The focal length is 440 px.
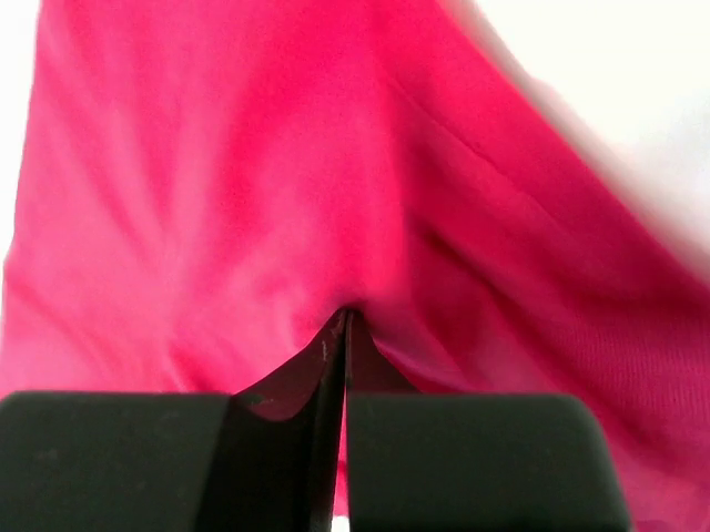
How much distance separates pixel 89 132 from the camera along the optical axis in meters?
0.164

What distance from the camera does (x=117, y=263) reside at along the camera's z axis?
0.194 meters

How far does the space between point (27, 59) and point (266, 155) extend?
106mm

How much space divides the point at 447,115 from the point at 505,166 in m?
0.020

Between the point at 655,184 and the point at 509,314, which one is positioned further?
the point at 509,314

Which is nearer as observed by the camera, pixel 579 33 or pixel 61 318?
pixel 579 33

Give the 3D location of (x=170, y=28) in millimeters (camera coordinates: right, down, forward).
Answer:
(-57, -68, 125)

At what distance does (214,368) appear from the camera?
0.197 m

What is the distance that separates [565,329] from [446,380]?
4.1 cm

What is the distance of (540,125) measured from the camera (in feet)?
0.331

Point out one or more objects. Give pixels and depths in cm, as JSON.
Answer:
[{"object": "magenta cloth", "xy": [221, 166], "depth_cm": 14.1}]

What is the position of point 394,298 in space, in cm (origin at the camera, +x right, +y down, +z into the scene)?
(0.9, 1.1, 13.9)

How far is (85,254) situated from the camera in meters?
0.199

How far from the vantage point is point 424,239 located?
129mm

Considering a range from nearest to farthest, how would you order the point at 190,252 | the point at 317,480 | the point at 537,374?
the point at 317,480, the point at 537,374, the point at 190,252

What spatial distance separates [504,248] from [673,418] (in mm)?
66

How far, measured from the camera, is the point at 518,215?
0.113 meters

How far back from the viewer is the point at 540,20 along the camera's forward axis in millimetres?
91
